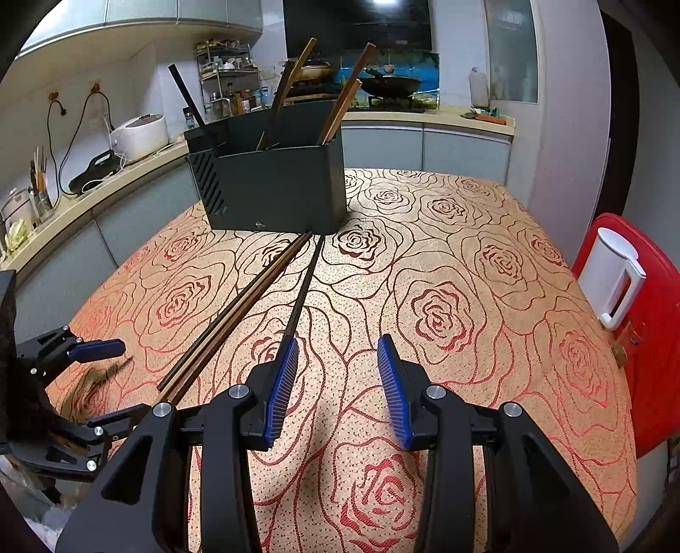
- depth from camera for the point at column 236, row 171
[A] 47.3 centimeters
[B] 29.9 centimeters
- B
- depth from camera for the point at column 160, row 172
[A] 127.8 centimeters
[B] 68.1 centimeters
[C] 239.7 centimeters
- B
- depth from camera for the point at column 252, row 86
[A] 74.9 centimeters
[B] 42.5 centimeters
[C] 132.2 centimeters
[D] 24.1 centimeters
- C
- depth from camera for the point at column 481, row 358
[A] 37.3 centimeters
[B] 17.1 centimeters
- B
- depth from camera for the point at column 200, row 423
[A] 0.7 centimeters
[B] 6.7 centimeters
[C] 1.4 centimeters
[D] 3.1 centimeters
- B
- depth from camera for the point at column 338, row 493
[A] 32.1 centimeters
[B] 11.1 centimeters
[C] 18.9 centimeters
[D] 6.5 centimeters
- B
